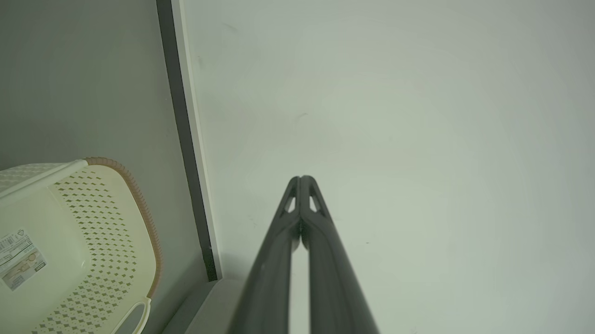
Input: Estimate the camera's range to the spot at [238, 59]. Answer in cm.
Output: Approximately 55.9 centimeters.
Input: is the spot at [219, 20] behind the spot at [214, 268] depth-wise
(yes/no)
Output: No.
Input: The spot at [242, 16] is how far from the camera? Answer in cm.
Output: Approximately 51.3 centimeters.
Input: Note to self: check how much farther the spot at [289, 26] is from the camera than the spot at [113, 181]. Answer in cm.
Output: Approximately 14.1 centimeters.
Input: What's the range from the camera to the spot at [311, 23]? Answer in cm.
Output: Approximately 48.7 centimeters.
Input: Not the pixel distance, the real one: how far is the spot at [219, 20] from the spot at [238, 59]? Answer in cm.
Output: Approximately 9.4 centimeters.
